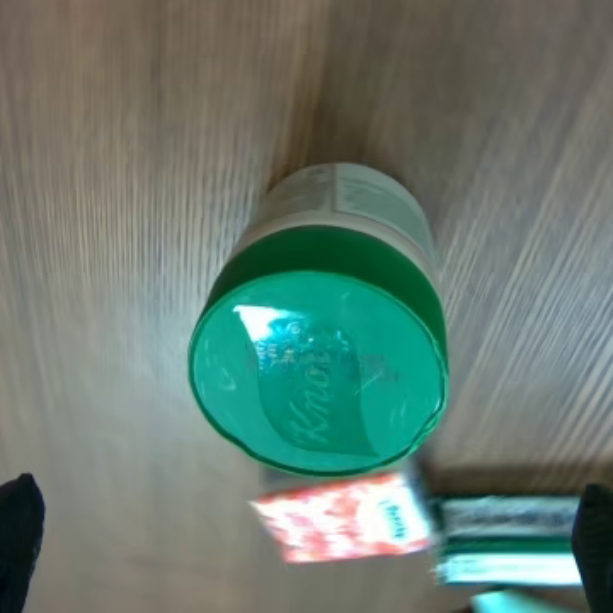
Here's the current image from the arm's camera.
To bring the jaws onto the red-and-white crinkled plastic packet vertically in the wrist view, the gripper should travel 12 centimetres down.
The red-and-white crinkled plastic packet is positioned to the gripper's right.
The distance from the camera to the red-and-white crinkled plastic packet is 25 centimetres.
